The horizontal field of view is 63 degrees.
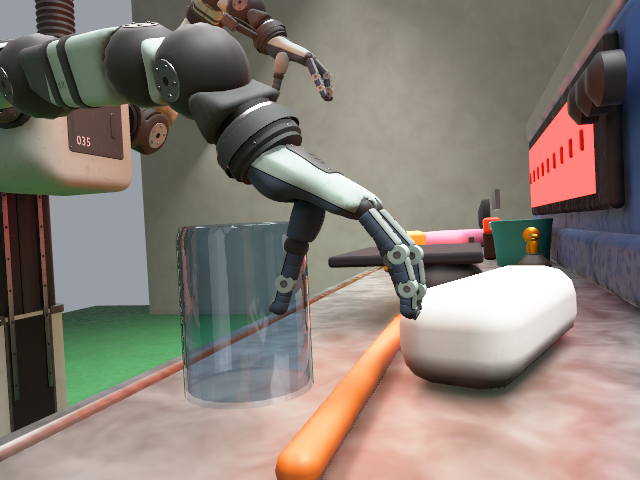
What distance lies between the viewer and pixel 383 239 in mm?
338

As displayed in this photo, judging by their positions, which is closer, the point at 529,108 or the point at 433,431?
the point at 433,431

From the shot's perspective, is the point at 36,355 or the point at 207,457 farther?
the point at 36,355

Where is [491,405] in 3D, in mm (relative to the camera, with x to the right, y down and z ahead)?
(123, 119, 374)

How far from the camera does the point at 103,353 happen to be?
451.0 cm

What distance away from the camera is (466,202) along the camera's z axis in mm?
5484

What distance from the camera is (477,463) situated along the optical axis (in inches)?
11.27

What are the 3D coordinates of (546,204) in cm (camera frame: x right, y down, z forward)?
(67.2, -10.5, 154.1)

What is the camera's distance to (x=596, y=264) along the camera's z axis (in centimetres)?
90.4

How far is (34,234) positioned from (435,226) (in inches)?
192.48

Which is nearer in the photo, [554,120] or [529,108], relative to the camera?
[554,120]

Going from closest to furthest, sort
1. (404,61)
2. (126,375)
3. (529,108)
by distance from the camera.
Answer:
(126,375) → (529,108) → (404,61)

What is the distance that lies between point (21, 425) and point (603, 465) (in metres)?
1.045

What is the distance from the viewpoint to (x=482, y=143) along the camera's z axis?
5417 mm

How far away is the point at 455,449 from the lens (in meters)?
0.305

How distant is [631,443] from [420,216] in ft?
17.769

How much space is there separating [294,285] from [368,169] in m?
5.471

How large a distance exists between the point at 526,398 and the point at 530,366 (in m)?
0.090

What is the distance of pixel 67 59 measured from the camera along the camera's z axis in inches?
18.07

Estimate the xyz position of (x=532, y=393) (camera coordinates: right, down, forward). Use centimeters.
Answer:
(16.2, 11.7, 39.5)

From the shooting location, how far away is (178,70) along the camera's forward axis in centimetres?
35.9

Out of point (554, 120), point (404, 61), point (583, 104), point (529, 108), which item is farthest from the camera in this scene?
point (404, 61)

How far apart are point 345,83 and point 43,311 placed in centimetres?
519.0
